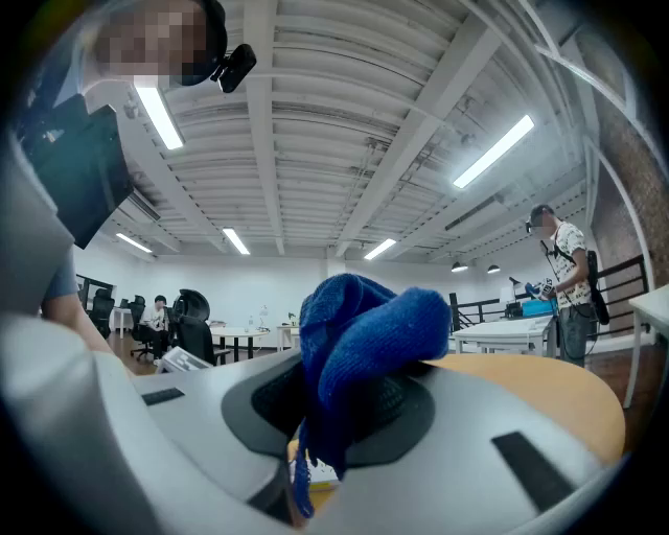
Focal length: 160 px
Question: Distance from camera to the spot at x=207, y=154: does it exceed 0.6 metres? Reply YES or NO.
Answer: YES

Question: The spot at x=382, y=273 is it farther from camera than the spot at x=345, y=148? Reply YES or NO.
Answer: YES

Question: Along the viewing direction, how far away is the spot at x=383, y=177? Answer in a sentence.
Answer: I'd estimate 1.84 metres.

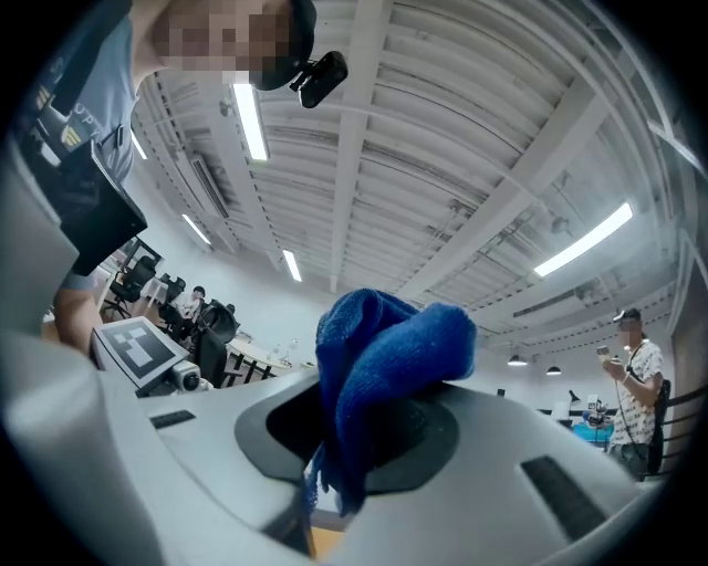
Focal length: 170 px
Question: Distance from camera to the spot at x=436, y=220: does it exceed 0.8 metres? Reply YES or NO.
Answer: YES

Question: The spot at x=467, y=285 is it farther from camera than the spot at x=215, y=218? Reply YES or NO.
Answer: NO

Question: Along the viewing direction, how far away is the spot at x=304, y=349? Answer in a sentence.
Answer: I'd estimate 3.46 metres.

